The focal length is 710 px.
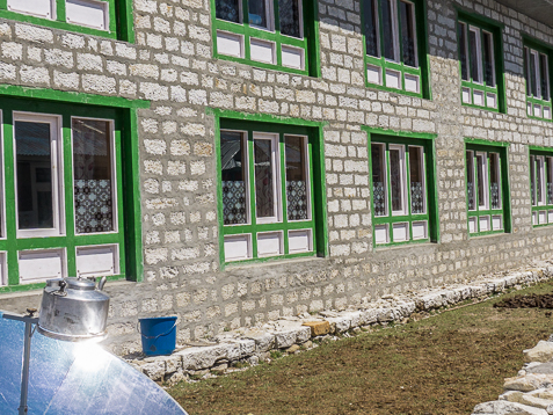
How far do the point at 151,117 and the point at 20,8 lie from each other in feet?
6.24

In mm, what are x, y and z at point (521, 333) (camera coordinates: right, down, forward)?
(3478, 1780, 9942)

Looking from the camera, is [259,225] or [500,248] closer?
[259,225]

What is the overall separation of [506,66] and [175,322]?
11835 mm

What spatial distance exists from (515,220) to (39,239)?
12.5 metres

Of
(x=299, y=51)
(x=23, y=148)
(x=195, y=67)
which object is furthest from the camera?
(x=299, y=51)

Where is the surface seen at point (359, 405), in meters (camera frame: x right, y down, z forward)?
(0.80, 1.88, 6.75)

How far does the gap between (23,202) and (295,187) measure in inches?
177

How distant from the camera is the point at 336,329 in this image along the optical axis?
10212mm

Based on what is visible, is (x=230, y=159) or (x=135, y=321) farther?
(x=230, y=159)

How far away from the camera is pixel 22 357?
393 cm

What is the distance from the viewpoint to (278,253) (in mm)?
10498

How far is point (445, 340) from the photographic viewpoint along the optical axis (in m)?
9.81

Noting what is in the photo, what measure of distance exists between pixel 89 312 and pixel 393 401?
15.1ft

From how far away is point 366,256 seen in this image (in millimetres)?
11967

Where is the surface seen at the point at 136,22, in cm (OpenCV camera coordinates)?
(-167, -222, 846)

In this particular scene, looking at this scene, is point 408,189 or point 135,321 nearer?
point 135,321

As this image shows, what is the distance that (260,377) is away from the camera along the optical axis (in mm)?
8102

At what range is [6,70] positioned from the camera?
7273mm

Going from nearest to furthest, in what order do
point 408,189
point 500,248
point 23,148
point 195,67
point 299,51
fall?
point 23,148, point 195,67, point 299,51, point 408,189, point 500,248

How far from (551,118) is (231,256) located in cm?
1295

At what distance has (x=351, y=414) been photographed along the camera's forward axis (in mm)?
6485

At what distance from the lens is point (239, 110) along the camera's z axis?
9707mm
